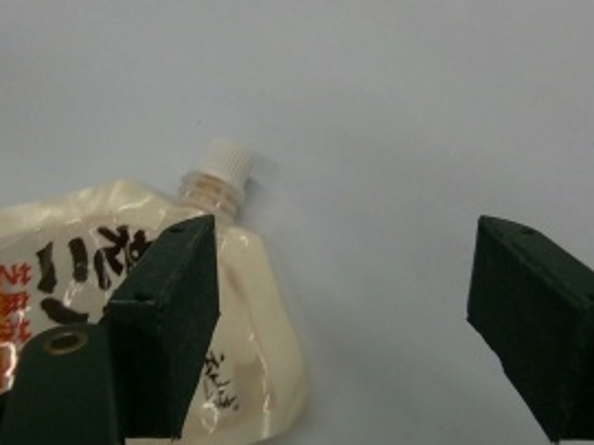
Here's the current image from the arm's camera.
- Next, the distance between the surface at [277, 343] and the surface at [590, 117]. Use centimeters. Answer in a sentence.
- The distance separating the surface at [277, 343] and the surface at [590, 117] is roughly 16.2 centimetres.
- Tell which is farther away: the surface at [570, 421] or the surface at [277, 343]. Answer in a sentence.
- Out of the surface at [570, 421] and the surface at [277, 343], the one further from the camera is the surface at [277, 343].
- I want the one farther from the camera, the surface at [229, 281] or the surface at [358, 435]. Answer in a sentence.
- From the camera's viewpoint, the farther of the surface at [229, 281] and the surface at [358, 435] is the surface at [229, 281].
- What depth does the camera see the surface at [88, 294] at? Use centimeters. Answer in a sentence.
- The surface at [88, 294] has a depth from the camera of 14.3 centimetres.
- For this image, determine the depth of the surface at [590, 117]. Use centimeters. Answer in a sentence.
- The surface at [590, 117] is at a depth of 19.7 centimetres.
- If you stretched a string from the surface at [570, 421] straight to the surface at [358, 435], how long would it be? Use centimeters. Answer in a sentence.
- Between the surface at [570, 421] and the surface at [358, 435], the distance is 6.6 centimetres.
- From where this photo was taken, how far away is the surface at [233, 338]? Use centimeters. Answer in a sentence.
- The surface at [233, 338] has a depth from the camera of 13.9 centimetres.
